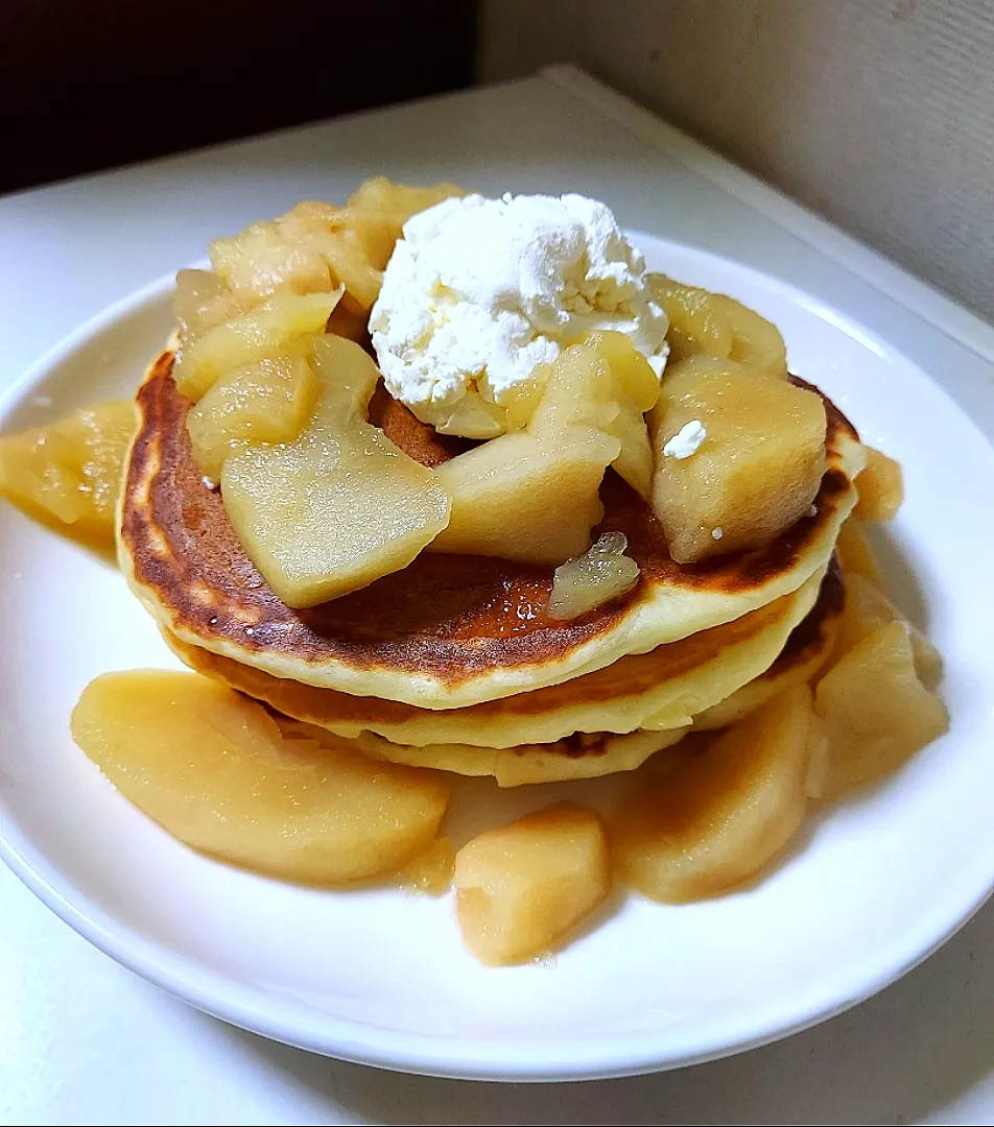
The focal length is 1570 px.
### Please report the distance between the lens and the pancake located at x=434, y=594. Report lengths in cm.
Roughly 26.0 cm

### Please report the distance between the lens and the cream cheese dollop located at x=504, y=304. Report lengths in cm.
Roughly 26.8 cm

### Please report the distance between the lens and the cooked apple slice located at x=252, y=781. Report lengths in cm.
Roughly 25.3 cm

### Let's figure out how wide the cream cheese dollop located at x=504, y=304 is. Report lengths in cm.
Roughly 4.8 cm

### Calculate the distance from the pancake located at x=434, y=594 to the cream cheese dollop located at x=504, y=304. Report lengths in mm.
Roughly 51 mm

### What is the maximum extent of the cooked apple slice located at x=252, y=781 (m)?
Roughly 0.060 m

